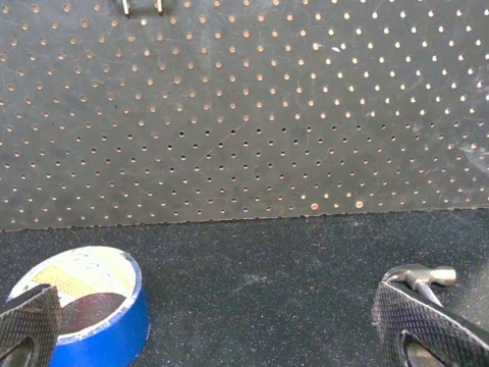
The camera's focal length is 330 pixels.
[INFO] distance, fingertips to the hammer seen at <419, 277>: 25.7 cm
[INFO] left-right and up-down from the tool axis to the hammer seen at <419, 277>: right by 16.9 cm; down by 13.0 cm
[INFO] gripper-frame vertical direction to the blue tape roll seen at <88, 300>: down
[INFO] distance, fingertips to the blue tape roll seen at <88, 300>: 23.1 cm
